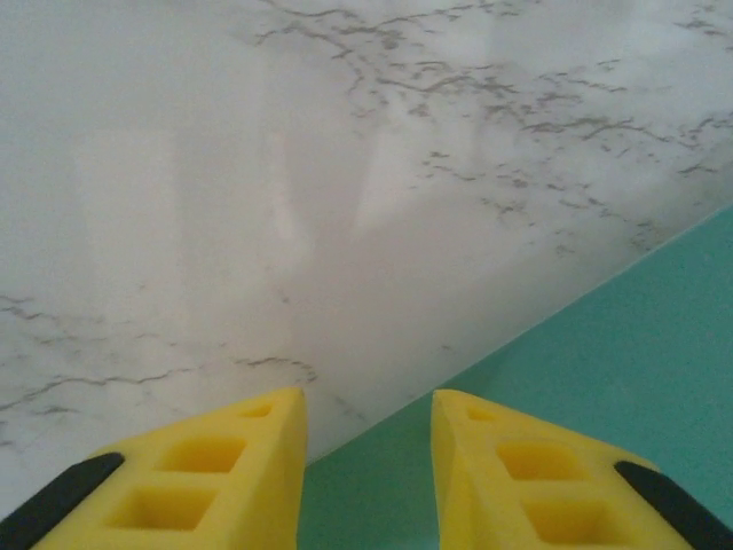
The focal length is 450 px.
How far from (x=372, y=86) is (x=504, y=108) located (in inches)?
1.27

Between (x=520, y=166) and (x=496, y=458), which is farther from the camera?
(x=520, y=166)

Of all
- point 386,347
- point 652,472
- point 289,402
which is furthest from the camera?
point 386,347

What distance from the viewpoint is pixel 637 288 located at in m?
0.11

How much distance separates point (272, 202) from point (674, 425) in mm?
111

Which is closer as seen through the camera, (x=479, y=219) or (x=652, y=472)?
(x=652, y=472)

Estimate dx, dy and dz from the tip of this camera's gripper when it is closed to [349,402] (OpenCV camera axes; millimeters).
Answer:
(-4, 0, 9)

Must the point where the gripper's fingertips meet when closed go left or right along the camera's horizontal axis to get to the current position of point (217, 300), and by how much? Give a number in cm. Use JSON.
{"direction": "left", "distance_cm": 3.4}

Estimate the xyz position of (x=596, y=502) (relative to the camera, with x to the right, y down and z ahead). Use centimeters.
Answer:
(2.9, 2.9, 5.6)

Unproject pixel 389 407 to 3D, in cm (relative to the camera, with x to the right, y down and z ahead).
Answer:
(0.6, 3.1, 10.5)

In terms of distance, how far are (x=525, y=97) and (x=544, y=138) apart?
0.01 meters

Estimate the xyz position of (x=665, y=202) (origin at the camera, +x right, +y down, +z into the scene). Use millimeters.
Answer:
(76, -18, 111)

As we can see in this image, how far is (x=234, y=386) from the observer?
0.10 m

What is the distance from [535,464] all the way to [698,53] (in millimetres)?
110

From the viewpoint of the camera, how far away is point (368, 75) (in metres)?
0.10

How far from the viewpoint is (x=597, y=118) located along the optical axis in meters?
0.11

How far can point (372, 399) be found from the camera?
10.4 cm

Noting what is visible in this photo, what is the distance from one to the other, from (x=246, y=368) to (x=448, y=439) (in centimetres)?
4.8

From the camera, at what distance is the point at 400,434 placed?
0.338 ft

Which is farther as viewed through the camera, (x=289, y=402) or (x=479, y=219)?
(x=479, y=219)

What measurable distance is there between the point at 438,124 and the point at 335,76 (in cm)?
2.6

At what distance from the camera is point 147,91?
0.324 ft

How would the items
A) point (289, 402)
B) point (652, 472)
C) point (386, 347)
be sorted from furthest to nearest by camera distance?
point (386, 347)
point (289, 402)
point (652, 472)

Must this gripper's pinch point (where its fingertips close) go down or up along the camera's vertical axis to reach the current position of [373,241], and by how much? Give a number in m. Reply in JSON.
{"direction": "up", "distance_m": 0.037}

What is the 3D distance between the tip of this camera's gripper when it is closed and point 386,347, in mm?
16

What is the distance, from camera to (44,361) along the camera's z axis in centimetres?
9.7

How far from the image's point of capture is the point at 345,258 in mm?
103
